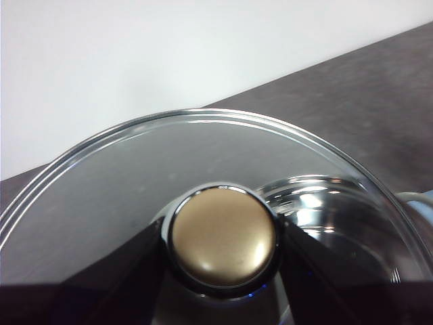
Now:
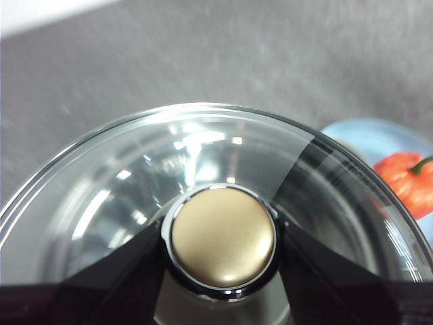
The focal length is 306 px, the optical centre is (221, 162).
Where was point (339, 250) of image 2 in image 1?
[411, 263]
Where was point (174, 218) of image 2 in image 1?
moved
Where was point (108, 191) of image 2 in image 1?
hidden
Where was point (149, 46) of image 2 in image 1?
hidden
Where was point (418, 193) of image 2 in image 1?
out of view
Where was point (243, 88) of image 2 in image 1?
hidden
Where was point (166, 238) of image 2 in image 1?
moved
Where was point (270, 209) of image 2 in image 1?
moved
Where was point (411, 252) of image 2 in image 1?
out of view
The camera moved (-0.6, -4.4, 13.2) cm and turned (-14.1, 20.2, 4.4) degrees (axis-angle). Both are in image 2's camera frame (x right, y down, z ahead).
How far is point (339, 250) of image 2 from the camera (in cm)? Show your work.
Match in image 1: (411, 263)
Lens distortion: small
With the camera's turn undone = (411, 263) rotated by (14.1, -20.2, -4.4) degrees = (282, 168)
Shift in y = 168 − 250 = -82 px
Pixels from centre = 168 − 162 = 6 px
Depth = (focal length × move down − pixels from centre × move ahead) ÷ shift = (306 × (-4.4) − 6 × 13.2) ÷ (-82) = (-1346.4 − 79.2) ÷ (-82) = -1425.6 ÷ (-82) = 17.4 cm
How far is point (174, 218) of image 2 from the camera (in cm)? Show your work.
Match in image 1: it moved, so can't triangulate
Depth ≈ 10.9 cm
